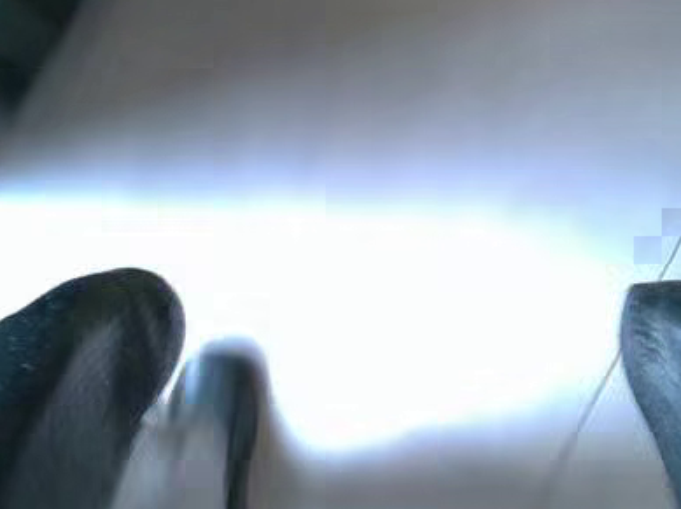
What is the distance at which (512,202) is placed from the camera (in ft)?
2.05

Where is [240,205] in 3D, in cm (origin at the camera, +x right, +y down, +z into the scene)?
(-9.0, -4.4, 63.3)

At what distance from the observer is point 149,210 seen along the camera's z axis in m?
0.64

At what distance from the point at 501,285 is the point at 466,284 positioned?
0.03 metres

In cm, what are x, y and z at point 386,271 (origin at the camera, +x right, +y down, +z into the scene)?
(3.9, 1.5, 62.0)

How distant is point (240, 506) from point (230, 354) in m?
0.13

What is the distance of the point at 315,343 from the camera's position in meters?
0.62

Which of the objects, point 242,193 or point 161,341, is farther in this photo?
point 242,193

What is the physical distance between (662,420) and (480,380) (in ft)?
1.75

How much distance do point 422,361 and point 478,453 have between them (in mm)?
93

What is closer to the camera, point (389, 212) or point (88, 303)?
point (88, 303)

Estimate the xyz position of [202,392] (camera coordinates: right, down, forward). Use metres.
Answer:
(-0.116, 0.115, 0.588)

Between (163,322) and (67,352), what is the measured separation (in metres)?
0.03

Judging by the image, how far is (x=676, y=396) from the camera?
0.09 meters

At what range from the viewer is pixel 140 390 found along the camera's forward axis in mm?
93

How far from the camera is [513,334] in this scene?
616 mm

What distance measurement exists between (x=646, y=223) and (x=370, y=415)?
0.29 meters

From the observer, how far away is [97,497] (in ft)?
0.26

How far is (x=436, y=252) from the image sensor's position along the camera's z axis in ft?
2.04

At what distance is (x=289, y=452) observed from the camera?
0.61 metres

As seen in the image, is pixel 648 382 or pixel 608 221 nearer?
pixel 648 382
